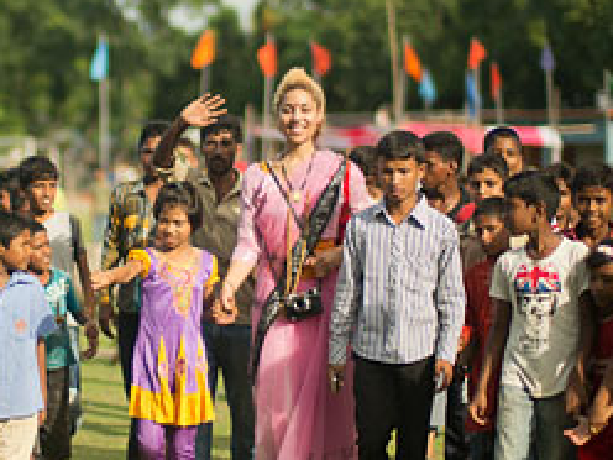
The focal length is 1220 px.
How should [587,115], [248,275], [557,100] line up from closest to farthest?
[248,275] < [587,115] < [557,100]

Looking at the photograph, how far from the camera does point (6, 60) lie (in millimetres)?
76604

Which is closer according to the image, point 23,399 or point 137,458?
point 23,399

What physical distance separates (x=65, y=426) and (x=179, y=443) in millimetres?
865

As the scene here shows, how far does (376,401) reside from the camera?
22.2 feet

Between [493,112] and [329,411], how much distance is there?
178 feet

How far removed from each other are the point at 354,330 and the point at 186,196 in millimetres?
1235

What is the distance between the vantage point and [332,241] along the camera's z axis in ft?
23.5

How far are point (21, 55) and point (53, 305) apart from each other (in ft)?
242

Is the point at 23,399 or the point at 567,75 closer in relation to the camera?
the point at 23,399

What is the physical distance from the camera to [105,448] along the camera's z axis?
9.71 m

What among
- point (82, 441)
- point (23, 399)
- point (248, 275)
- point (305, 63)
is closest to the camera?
point (23, 399)

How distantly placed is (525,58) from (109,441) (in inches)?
2200

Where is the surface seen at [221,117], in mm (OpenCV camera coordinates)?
(-552, -728, 7876)

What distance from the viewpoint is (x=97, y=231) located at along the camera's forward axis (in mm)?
34318

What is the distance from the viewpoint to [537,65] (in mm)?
62894

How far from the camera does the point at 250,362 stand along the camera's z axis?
7.68 meters

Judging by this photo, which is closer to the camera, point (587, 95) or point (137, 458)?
point (137, 458)

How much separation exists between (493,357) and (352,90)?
67.1 m

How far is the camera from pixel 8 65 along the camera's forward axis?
254 feet

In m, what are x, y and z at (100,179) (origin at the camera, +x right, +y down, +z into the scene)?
(-9.19, -2.26, 53.74)

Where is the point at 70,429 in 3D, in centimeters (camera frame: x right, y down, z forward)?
(-144, 122, 735)

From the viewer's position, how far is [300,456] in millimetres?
6995
